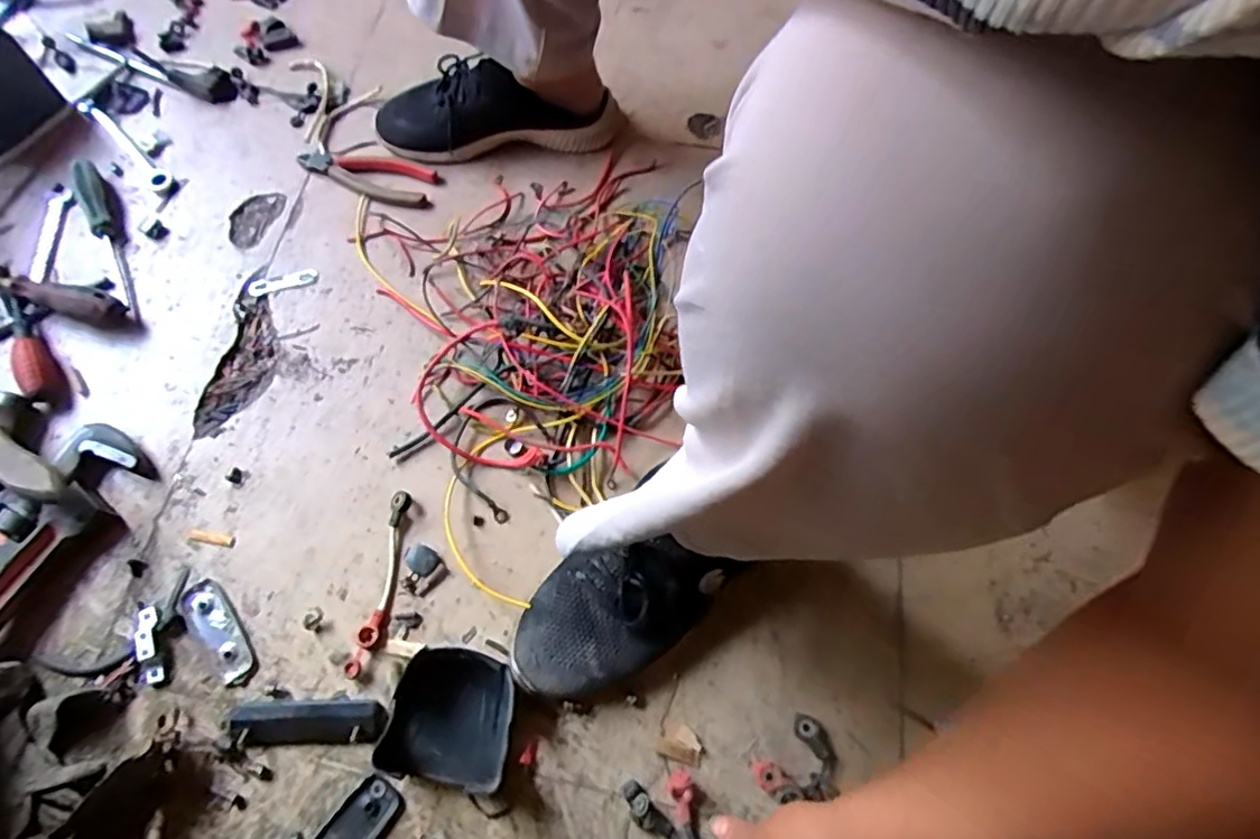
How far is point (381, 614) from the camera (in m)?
0.510
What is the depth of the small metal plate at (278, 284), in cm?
64.0
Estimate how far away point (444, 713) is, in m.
0.444
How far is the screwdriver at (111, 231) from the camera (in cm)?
64.9
